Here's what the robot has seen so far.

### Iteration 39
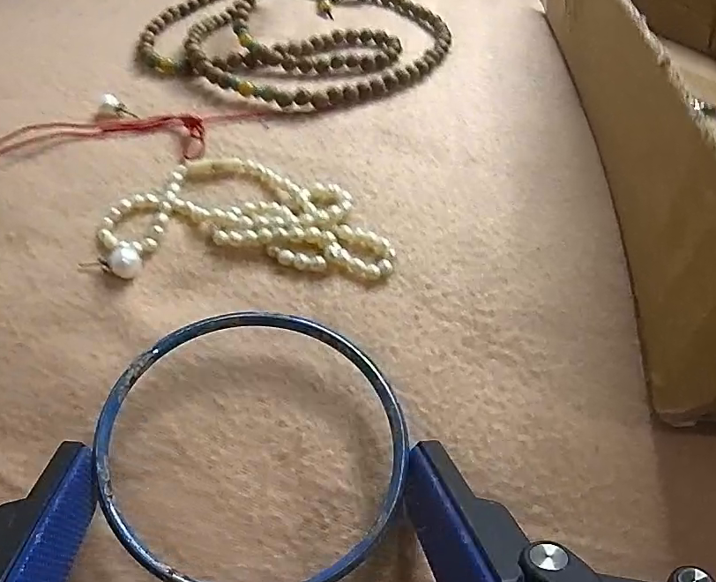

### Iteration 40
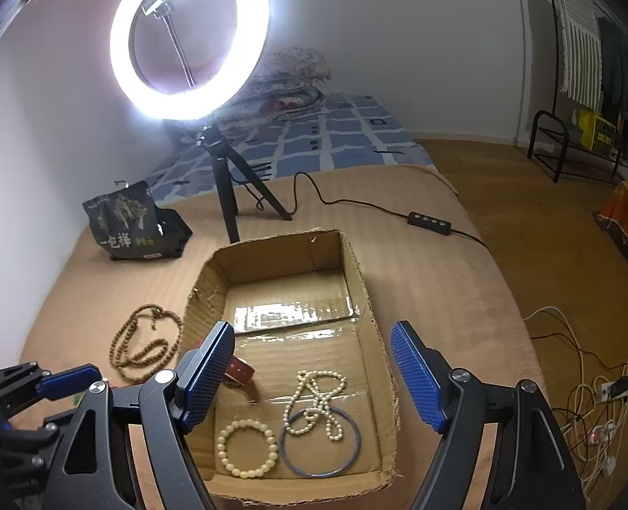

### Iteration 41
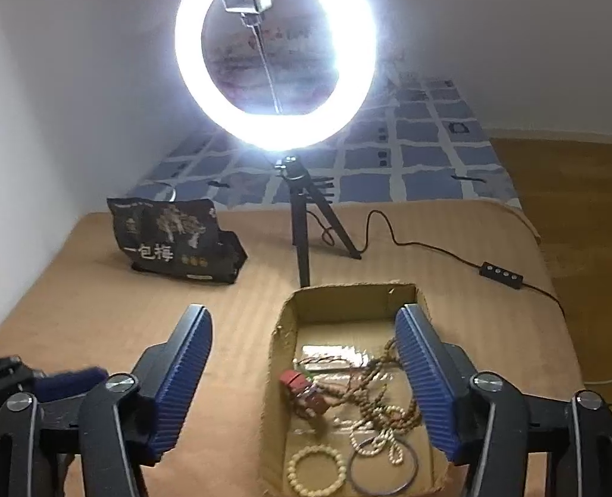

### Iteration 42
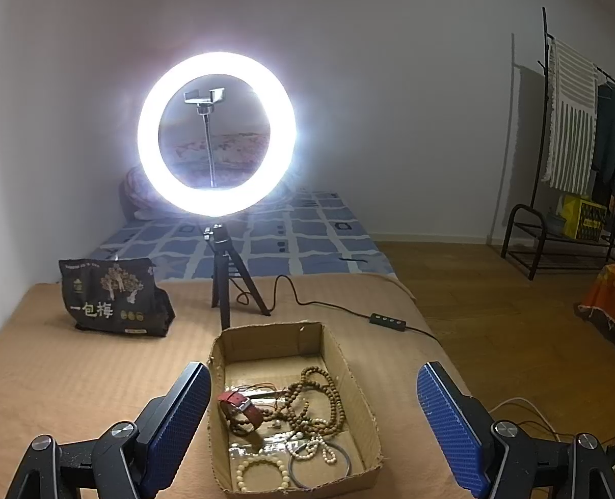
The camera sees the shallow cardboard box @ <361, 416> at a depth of 31.9 cm.
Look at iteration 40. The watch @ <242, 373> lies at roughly 19.9 cm from the camera.
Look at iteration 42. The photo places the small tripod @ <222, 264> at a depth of 50.9 cm.
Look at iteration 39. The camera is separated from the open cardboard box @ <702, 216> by 11.3 cm.
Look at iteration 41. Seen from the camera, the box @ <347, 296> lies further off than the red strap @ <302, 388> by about 10.7 cm.
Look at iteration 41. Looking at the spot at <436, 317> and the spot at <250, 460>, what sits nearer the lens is the spot at <250, 460>.
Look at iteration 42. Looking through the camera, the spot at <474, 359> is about 91.4 cm away.
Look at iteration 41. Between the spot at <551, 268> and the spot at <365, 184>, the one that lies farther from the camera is the spot at <551, 268>.
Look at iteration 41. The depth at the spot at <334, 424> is 36.7 cm.
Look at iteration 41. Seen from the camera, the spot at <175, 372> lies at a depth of 8.7 cm.
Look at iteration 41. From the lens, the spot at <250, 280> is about 57.8 cm away.
